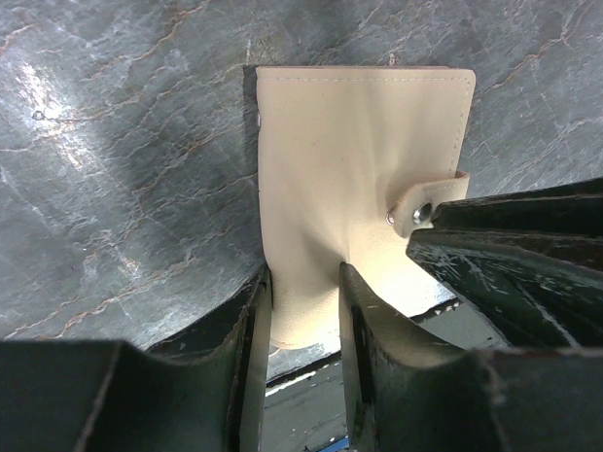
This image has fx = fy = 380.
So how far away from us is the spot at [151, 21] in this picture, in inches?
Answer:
4.2
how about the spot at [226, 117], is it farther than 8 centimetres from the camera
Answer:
yes
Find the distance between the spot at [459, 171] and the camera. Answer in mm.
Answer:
152
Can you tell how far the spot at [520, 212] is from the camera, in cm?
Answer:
11.2
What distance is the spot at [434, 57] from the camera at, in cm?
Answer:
14.2
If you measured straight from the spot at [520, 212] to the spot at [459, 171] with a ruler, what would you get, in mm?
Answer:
43
